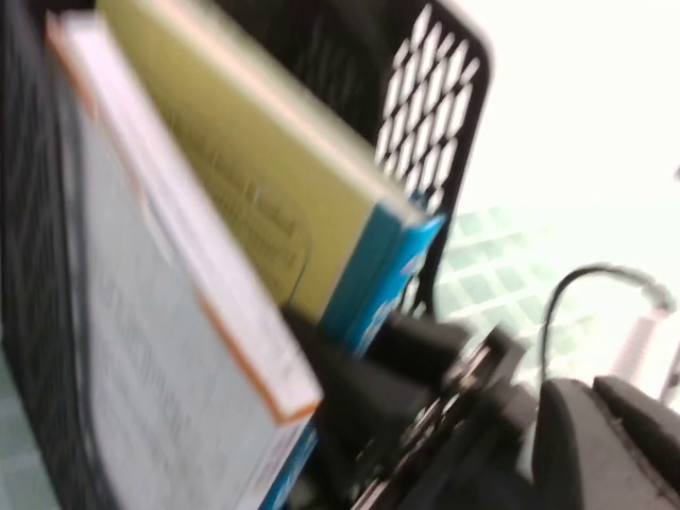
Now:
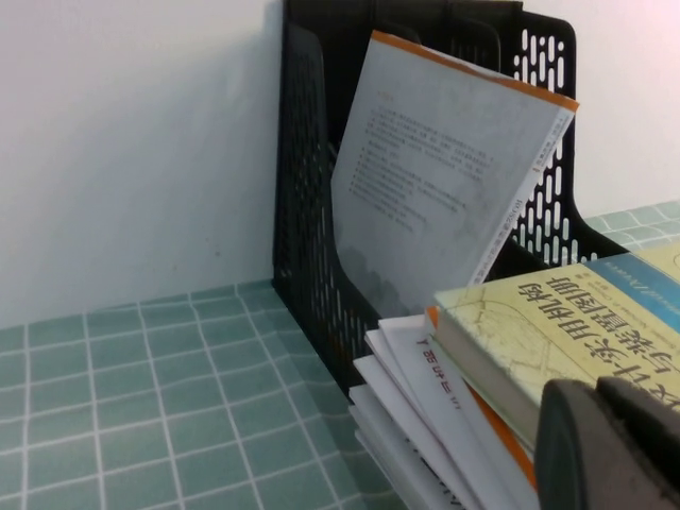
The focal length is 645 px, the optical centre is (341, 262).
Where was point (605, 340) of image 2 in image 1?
out of view
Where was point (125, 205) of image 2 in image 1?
out of view
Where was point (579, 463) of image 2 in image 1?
on the gripper
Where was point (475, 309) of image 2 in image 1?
out of view
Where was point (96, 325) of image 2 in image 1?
out of view
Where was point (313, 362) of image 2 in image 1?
out of view
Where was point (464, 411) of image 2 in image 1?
out of view
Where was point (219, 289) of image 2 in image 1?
out of view
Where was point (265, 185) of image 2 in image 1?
out of view
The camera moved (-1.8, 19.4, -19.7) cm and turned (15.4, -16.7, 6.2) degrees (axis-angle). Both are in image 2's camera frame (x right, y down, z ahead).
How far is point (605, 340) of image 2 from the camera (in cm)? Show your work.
Match in image 1: out of view, so can't triangulate
Depth by eye ≈ 36.5 cm
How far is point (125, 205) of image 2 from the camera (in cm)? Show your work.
Match in image 1: out of view, so can't triangulate
Depth by eye ≈ 58.7 cm
